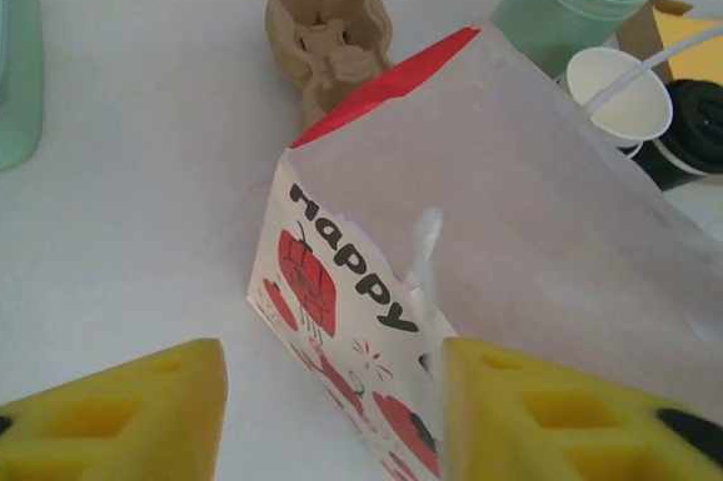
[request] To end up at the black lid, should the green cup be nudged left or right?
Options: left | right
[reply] right
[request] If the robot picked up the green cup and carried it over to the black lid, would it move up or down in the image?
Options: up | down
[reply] down
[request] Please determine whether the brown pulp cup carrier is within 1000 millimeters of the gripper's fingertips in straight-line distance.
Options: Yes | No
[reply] Yes
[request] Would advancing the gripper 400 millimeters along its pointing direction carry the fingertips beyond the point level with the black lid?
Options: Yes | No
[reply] Yes
